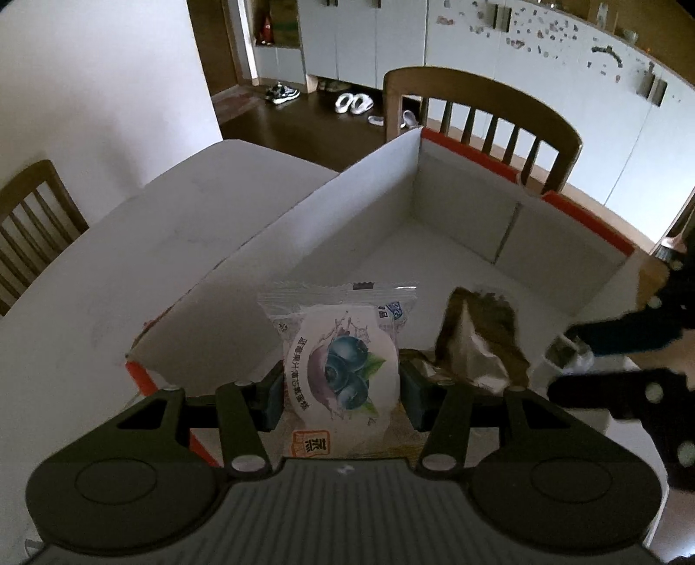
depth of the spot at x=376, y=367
13.1 cm.
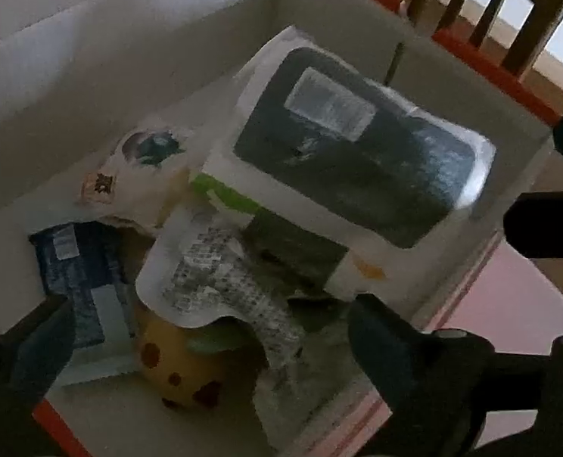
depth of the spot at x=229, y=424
26.1 cm.
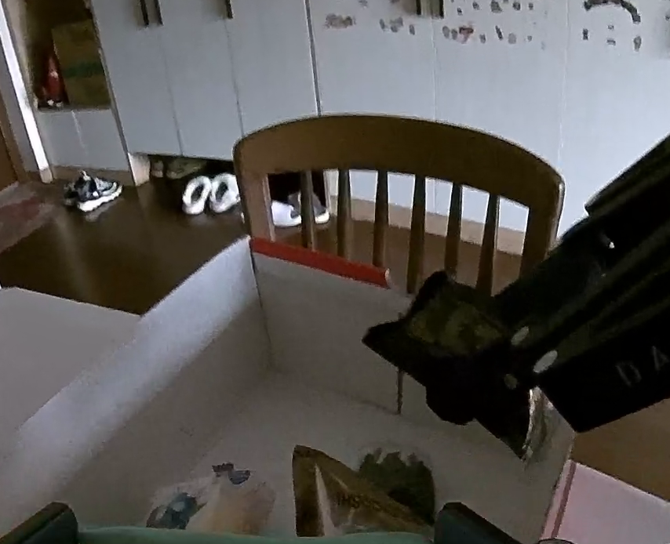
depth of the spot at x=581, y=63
150.9 cm.
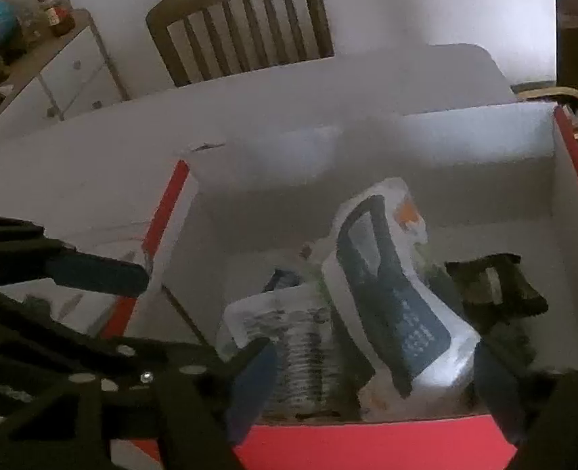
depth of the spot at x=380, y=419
23.6 cm.
